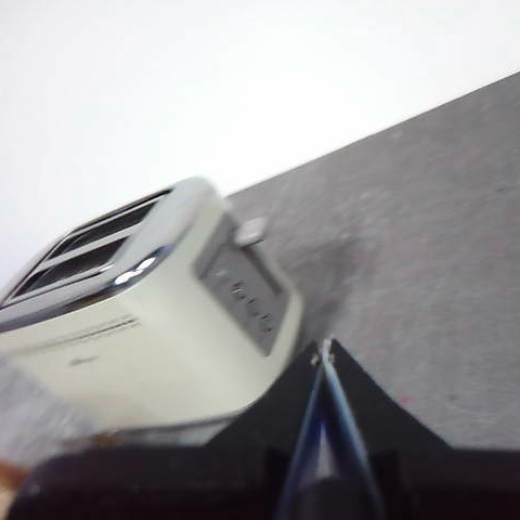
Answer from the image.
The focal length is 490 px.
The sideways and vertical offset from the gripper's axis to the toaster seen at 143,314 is 0.132 m left and 0.095 m down.
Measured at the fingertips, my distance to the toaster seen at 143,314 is 0.269 m.
